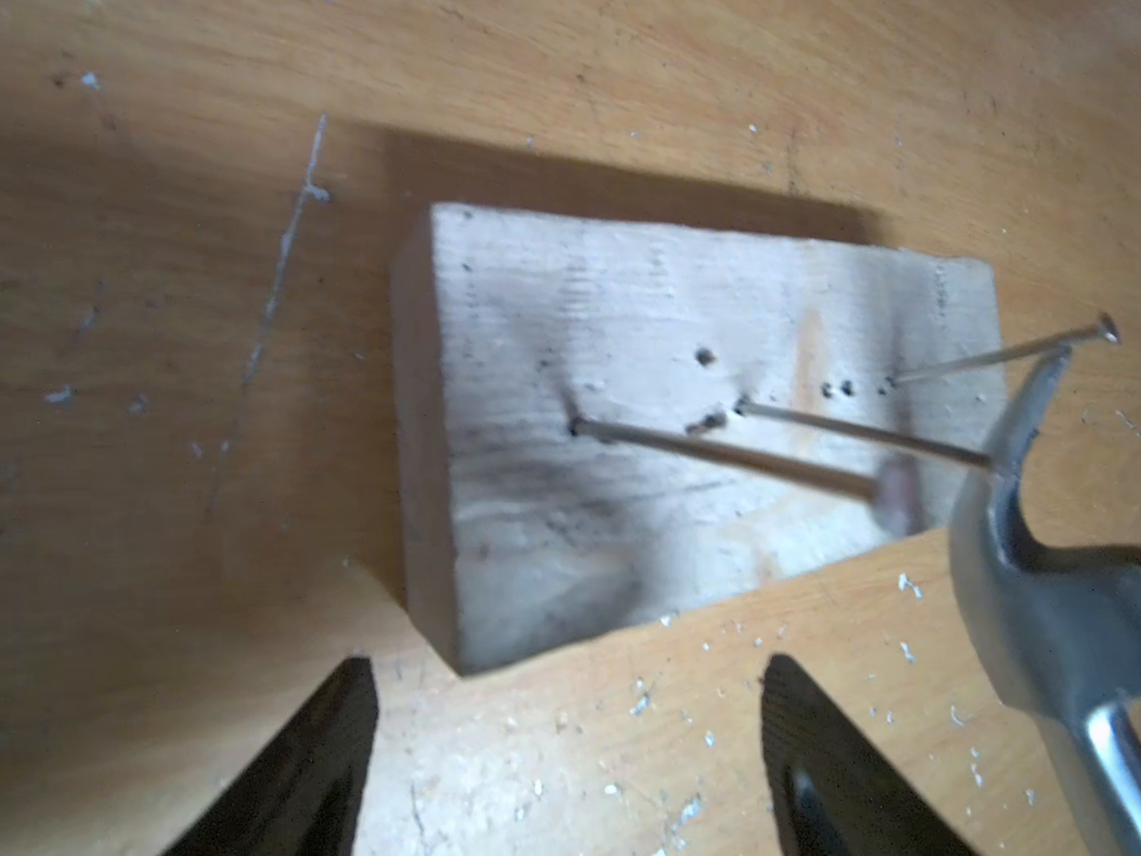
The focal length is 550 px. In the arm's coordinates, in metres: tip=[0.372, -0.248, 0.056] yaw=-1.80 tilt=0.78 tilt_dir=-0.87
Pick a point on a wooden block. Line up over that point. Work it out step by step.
Wooden block: at (565, 536)
Where the gripper would land: (543, 672)
Gap right in the image ≈ 0.005 m
Gap up in the image ≈ 0.022 m
Image right, in the arm's axes = (cos(yaw), sin(yaw)) = (cos(-1.80), sin(-1.80)) = (-0.227, -0.974)
Image up, in the arm's axes = (-sin(yaw), cos(yaw)) = (0.974, -0.227)
Move = gap right × image right + gap up × image up = 0.005 × (-0.227, -0.974) + 0.022 × (0.974, -0.227) = (0.020, -0.010) m
Target = tip + move = (0.372, -0.248) + (0.020, -0.010) = (0.392, -0.258) m
Length of the move = √(0.020² + (-0.010)²) = 0.022 m
Lined up to begin with (within 0.02 m)? 0.022 ≥ 0.02, so no
